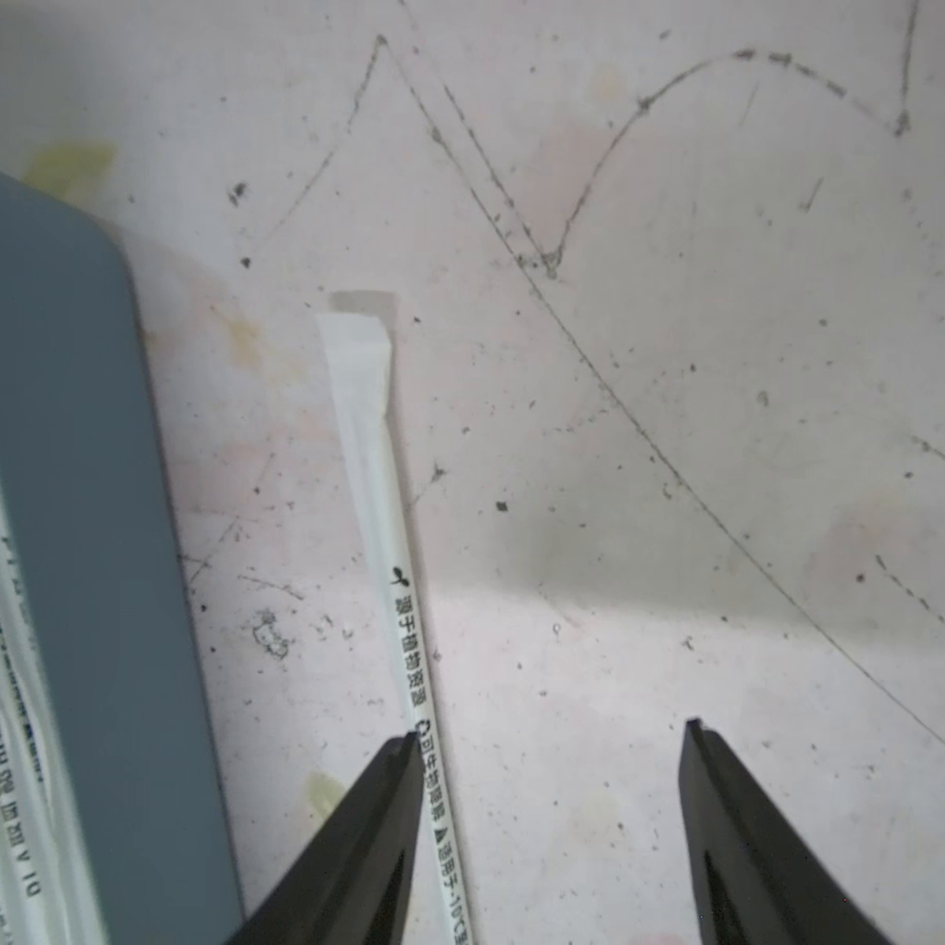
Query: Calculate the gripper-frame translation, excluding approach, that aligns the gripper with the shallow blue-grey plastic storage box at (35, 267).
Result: Left 10.3 centimeters, up 7.4 centimeters
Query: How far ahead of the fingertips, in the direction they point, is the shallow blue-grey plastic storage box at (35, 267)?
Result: 4.8 centimeters
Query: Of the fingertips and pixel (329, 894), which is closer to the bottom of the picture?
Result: Pixel (329, 894)
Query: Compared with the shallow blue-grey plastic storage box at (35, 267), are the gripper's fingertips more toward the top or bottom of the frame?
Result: Bottom
